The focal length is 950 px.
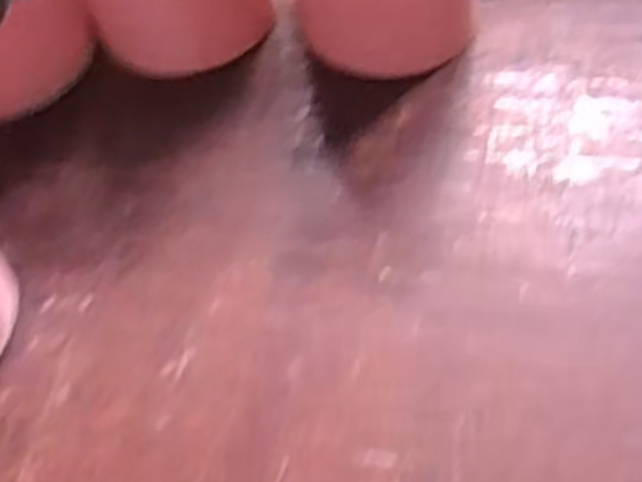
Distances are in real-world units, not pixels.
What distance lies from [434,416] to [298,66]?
29.5 centimetres

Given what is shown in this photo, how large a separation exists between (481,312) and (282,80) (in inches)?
9.57

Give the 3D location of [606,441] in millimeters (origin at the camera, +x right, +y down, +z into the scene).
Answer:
(153, 107, 500)

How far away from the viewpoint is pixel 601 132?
0.632 m

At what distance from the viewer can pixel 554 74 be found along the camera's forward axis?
0.668 m

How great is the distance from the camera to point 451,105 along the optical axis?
663 mm

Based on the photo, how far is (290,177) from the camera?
2.133ft

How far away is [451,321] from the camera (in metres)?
0.567

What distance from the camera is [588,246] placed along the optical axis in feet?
1.907

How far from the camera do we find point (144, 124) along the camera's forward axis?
69.9cm

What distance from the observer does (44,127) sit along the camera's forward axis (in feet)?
2.326

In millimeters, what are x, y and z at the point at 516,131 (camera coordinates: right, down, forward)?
(136, -76, 641)

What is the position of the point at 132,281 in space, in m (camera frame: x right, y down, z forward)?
(-0.112, 0.023, 0.620)

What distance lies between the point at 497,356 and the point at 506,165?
143 mm

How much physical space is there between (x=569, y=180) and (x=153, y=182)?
27.9cm

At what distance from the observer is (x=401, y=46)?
2.192ft
